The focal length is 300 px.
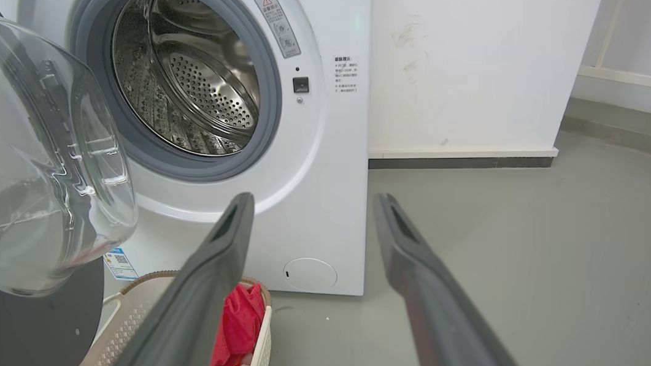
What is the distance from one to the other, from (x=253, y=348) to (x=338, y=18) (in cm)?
54.5

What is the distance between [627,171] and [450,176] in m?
0.60

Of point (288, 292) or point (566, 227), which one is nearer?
point (288, 292)

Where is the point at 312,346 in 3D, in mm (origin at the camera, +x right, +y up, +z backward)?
(-27, -332, -609)

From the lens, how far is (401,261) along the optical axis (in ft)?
0.29

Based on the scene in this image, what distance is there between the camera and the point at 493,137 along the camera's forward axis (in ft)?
3.52

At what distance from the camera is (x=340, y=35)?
38.6cm

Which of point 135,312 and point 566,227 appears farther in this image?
point 566,227

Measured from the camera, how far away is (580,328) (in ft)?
2.02

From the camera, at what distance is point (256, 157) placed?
51.4 centimetres

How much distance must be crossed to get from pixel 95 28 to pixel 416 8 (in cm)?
80.3

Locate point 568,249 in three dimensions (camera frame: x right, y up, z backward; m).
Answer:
(0.620, -0.169, -0.793)

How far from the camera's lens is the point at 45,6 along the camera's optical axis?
40.9 centimetres

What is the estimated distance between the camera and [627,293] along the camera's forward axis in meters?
0.67

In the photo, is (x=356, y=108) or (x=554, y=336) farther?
(x=554, y=336)

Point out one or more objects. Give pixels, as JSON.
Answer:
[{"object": "clear glass bowl", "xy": [10, 150]}]

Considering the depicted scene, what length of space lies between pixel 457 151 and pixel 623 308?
618 millimetres

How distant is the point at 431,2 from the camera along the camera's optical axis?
871 millimetres
